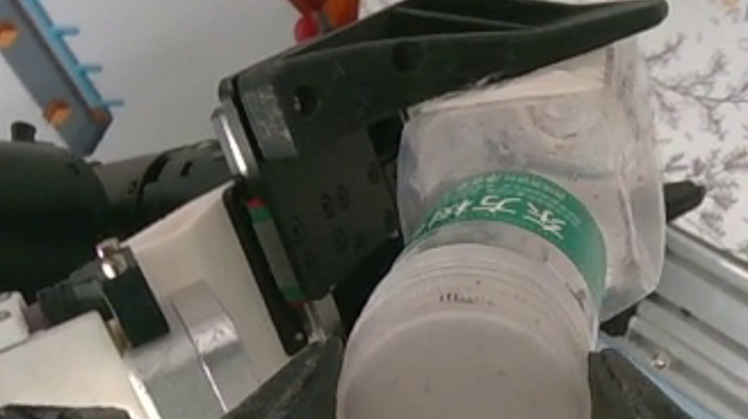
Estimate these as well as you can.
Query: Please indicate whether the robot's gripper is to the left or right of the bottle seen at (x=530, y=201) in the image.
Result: left
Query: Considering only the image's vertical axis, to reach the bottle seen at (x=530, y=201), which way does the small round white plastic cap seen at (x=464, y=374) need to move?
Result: up
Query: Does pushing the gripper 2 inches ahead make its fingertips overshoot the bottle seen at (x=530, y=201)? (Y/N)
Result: Y
